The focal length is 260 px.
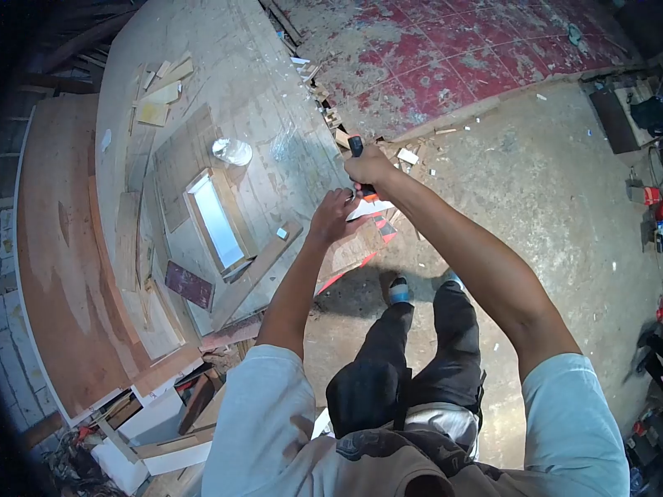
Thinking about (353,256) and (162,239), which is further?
(162,239)

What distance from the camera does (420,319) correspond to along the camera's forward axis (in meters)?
1.304

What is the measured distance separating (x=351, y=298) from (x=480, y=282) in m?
1.173

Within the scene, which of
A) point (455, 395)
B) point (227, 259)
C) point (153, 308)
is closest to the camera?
point (455, 395)

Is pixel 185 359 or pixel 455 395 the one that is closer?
pixel 455 395

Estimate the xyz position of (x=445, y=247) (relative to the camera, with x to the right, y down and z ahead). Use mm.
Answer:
(133, -2, 279)

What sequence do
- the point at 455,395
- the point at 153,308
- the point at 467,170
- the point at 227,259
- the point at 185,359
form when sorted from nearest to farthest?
1. the point at 455,395
2. the point at 227,259
3. the point at 153,308
4. the point at 467,170
5. the point at 185,359

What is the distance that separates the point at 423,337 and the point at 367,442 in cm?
119.2

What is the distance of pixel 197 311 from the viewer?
74.7 centimetres

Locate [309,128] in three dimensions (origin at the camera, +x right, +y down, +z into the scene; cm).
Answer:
(-6.2, -30.0, 59.2)

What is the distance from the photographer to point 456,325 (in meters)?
0.742

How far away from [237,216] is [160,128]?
0.555 m

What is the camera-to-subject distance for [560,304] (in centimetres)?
106.3

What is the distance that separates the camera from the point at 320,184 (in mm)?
603

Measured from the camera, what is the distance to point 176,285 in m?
0.711

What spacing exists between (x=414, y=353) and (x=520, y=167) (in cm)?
121.5

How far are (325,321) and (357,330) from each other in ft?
0.618

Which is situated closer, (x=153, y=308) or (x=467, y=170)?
(x=153, y=308)

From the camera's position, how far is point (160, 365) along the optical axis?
48.80 inches

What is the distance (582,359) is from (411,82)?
129.6 cm

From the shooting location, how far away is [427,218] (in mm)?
288

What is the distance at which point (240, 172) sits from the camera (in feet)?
2.150

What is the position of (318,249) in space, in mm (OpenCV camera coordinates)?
(-28, 2, 528)
